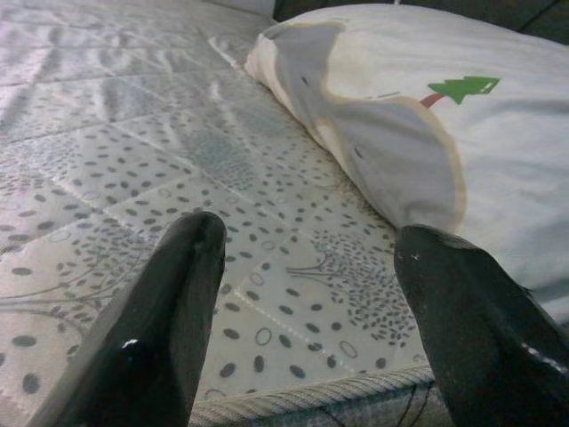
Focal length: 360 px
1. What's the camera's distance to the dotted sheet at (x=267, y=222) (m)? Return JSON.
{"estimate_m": 0.288}
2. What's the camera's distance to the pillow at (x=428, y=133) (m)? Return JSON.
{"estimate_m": 0.282}
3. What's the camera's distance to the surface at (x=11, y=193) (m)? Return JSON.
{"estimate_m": 0.227}
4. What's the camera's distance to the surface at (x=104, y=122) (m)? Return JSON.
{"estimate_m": 0.341}
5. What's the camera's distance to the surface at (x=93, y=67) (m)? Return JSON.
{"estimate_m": 0.449}
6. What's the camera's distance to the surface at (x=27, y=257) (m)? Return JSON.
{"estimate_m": 0.191}
